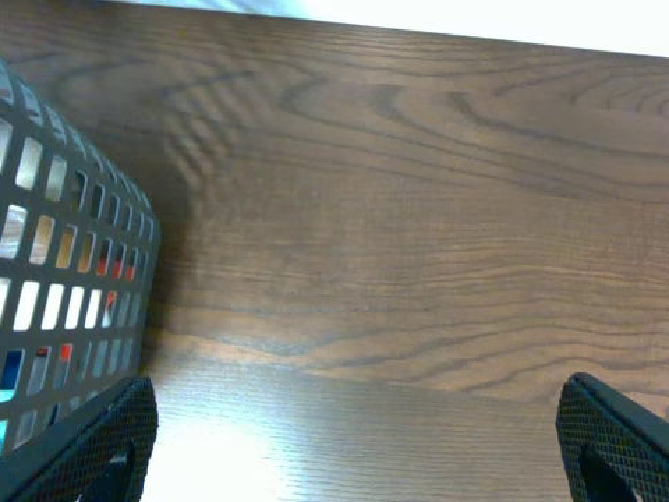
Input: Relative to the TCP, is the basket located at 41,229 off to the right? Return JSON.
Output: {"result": false}
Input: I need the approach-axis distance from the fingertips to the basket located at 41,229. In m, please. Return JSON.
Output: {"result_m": 0.150}
